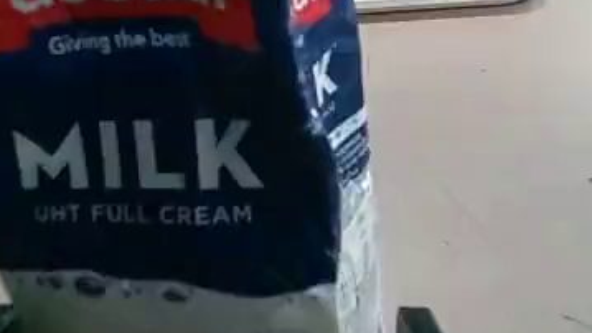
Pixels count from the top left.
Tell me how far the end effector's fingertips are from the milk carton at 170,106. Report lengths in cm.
7.6 cm
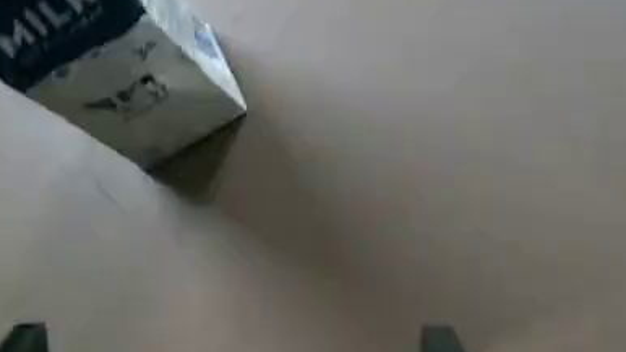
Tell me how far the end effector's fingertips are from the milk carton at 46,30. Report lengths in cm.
15.8 cm
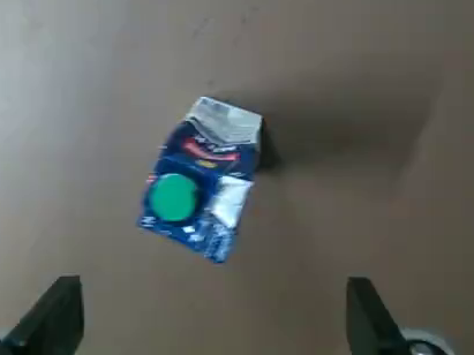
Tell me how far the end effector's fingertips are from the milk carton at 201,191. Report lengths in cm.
16.4 cm
